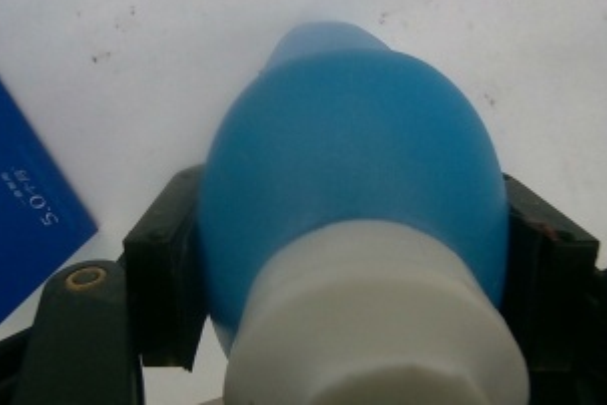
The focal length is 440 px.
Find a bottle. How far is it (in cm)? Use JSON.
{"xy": [353, 209], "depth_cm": 7.0}
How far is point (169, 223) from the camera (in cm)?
7.9
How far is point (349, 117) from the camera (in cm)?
7.5
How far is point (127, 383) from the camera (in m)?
0.051
